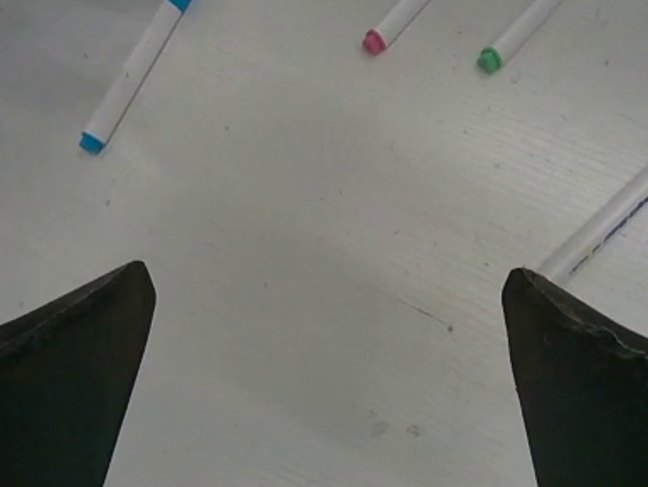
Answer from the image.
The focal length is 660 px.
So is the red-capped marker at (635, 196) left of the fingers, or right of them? Right, that's it.
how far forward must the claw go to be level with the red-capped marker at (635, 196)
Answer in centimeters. That'd be 11.9 cm.
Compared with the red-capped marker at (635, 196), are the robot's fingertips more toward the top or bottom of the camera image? The robot's fingertips are nearer the bottom of the camera image than the red-capped marker at (635, 196).
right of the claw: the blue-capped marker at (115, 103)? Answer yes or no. no
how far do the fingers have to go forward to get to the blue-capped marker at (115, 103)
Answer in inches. 7.2 in in the pointing direction.
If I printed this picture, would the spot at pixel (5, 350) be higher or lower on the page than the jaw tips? The spot at pixel (5, 350) is lower in the picture.
